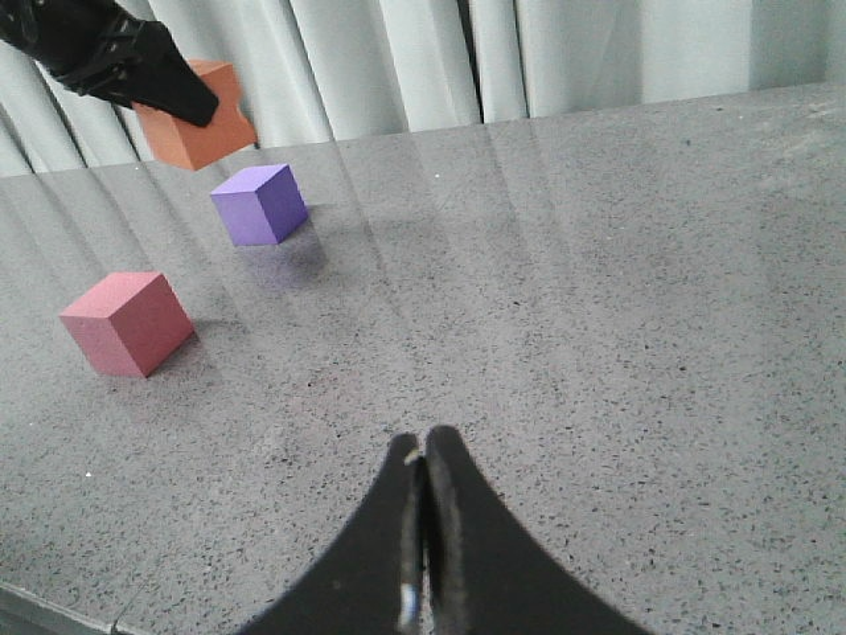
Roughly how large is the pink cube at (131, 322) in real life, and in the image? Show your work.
Physical span: about 8.0 cm
Opposite edges: (86, 354), (173, 294)
Apparent span = sqrt((173 - 86)^2 + (354 - 294)^2) = 106 px
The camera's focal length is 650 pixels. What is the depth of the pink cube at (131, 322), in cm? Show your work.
Distance from the camera = focal length * physical span / apparent span = 650 * 8.0 / 106 = 49.1 cm
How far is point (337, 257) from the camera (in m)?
0.582
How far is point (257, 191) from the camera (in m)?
0.613
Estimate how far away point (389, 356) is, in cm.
44.0
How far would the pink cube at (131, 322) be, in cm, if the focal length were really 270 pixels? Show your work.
Distance from the camera = focal length * physical span / apparent span = 270 * 8.0 / 106 = 20.4 cm
